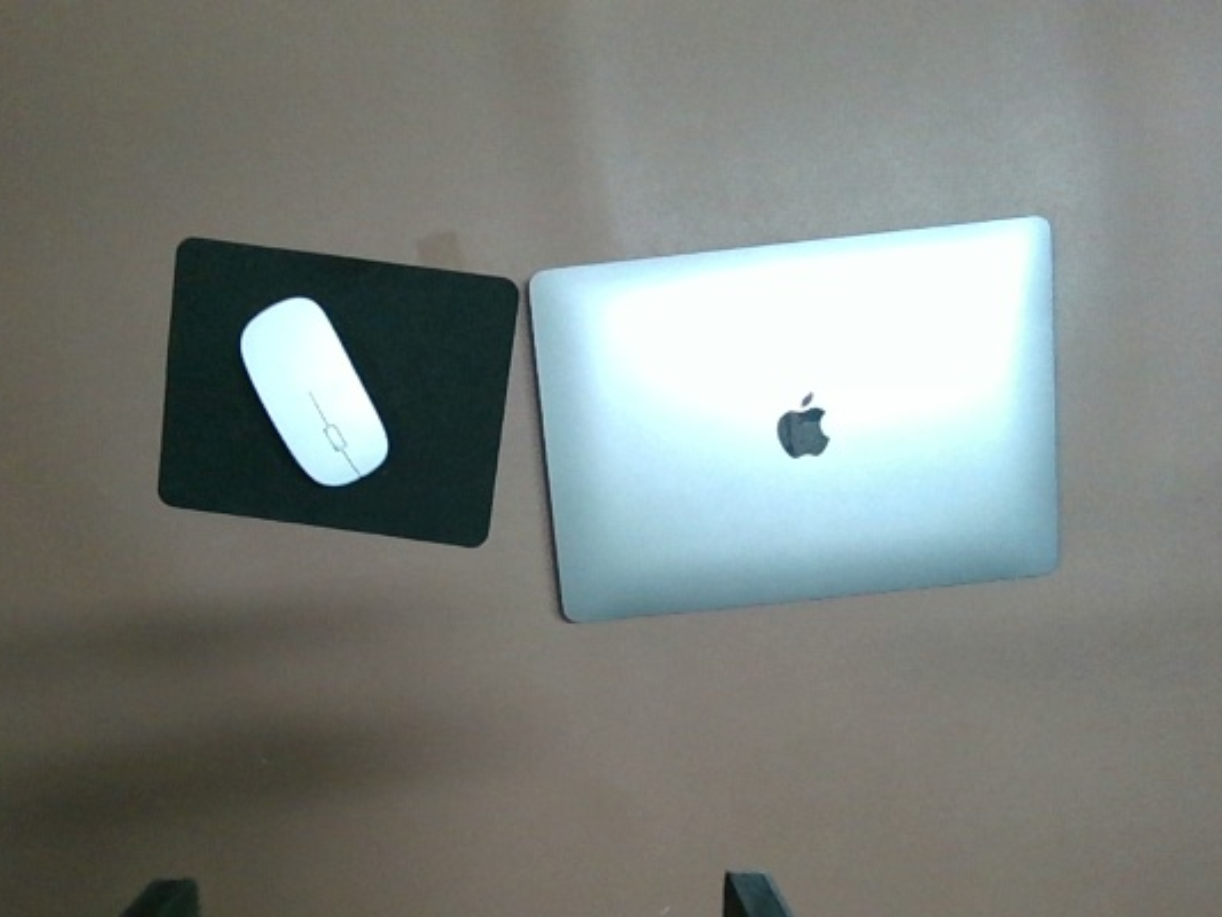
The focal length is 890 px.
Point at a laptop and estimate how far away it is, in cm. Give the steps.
Position in the image: (819, 418)
Edge pixels: (546, 447), (1053, 394)
Apparent size = √((1053 - 546)² + (447 - 394)²) = 510 px
True size ≈ 30.2 cm
Depth = focal length · true size / apparent size = 890 · 30.2 / 510 = 52.7 cm
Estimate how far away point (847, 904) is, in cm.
57.8
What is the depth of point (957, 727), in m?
0.56
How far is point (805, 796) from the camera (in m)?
0.57
